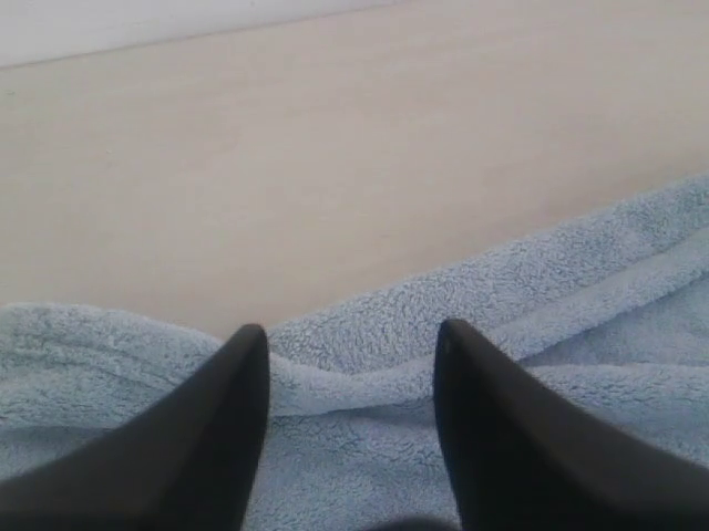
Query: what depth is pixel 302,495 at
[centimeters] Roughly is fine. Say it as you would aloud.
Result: twenty centimetres
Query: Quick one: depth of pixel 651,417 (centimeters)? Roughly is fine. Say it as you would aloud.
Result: twenty-two centimetres
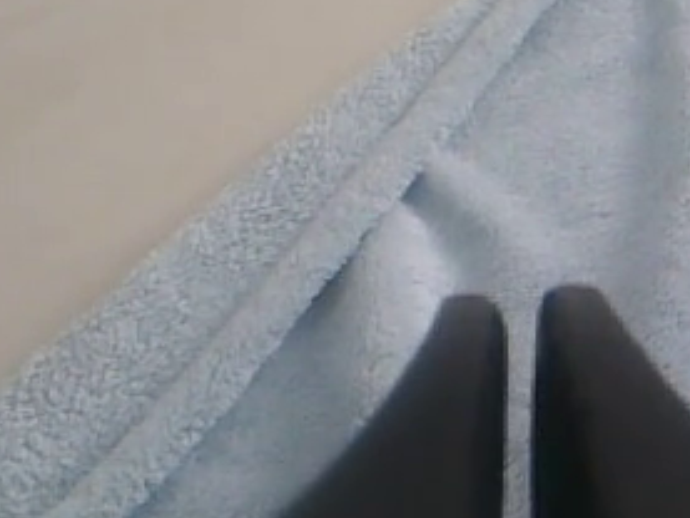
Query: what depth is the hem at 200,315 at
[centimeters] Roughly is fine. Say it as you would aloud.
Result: thirty-six centimetres
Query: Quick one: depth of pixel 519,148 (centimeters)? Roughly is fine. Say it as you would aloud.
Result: thirty-nine centimetres
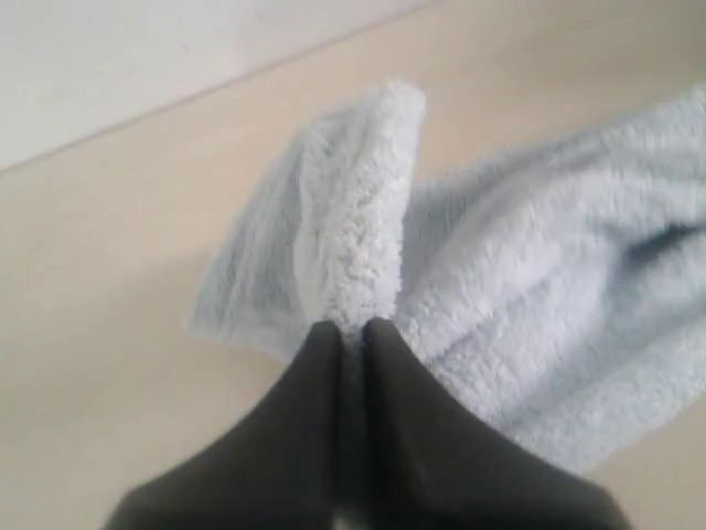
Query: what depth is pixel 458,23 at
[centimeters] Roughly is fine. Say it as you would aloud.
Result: thirty-five centimetres
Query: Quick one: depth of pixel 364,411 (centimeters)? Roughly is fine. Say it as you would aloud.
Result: eleven centimetres
